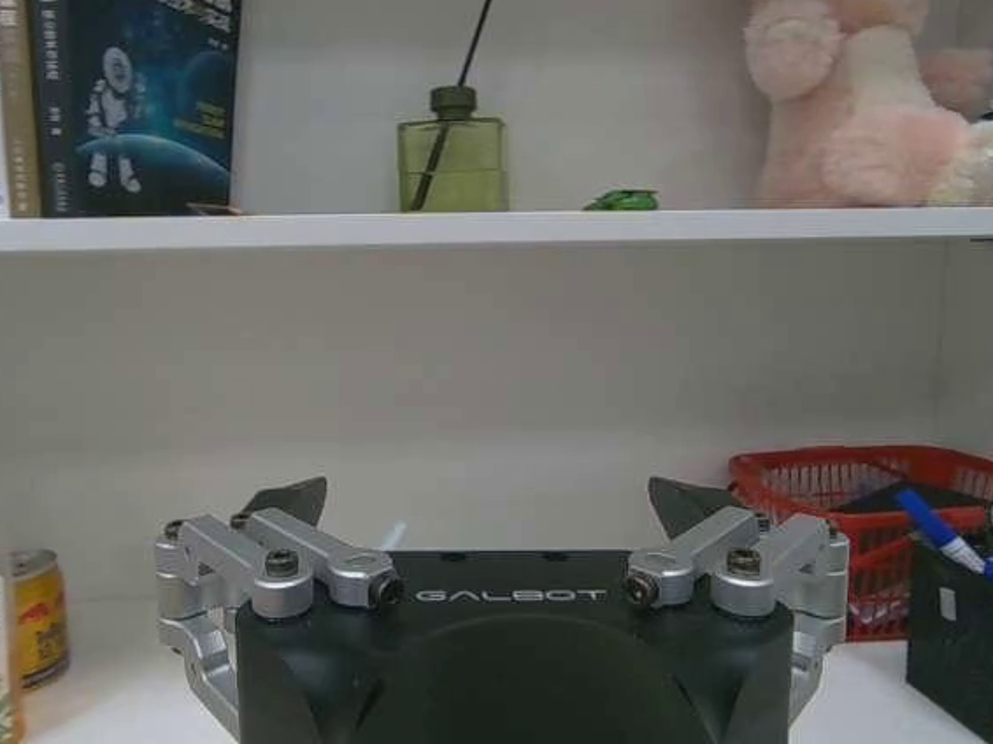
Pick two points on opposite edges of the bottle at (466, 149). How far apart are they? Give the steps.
True span: about 9.0 cm
Edge pixels: (399, 149), (504, 149)
Span in pixels = 504 - 399 = 105 px
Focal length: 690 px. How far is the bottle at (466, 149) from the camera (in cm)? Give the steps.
Depth = focal length * true span / span in pixels = 690 * 9.0 / 105 = 59.1 cm
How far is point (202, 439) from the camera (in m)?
0.653
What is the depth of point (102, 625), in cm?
61.0
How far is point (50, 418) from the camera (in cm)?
63.8
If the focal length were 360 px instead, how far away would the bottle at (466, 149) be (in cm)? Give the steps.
Depth = focal length * true span / span in pixels = 360 * 9.0 / 105 = 30.9 cm
